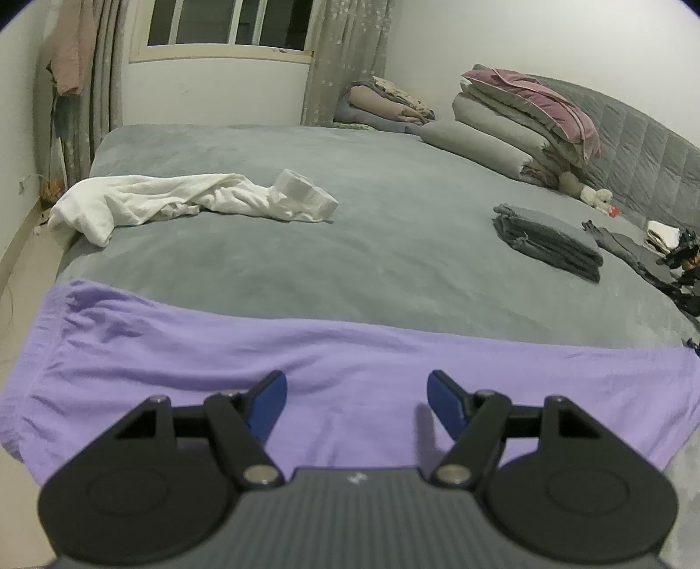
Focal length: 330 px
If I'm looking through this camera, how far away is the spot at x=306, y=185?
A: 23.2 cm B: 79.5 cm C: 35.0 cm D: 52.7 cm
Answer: C
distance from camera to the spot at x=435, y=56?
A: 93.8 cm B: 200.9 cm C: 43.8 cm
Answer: B
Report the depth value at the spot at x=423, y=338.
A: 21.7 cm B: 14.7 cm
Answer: A
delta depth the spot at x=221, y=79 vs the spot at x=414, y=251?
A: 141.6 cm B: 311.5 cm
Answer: A
